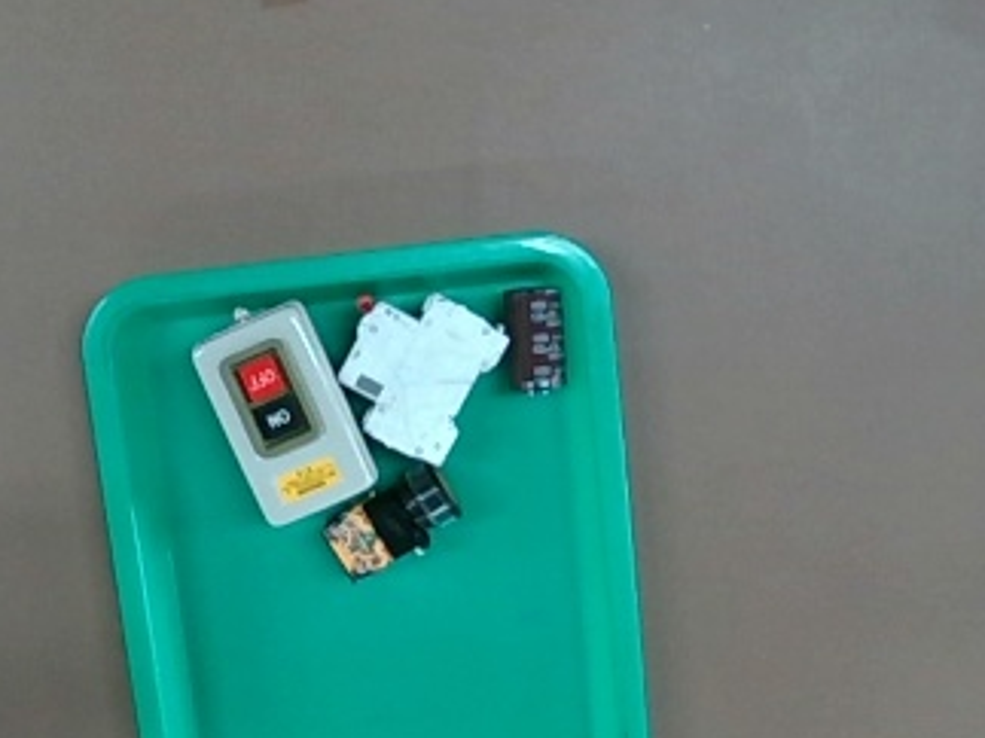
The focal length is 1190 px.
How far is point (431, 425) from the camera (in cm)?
59.0
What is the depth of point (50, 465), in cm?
62.5
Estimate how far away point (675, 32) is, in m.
0.596
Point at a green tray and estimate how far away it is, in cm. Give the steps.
Location: (431, 718)
Opposite edges: (119, 595), (628, 539)
Apparent size = √((628 − 119)² + (595 − 539)²) = 512 px
True size ≈ 26.5 cm
Distance = focal length × true size ÷ apparent size = 1190 × 26.5 ÷ 512 = 61.6 cm
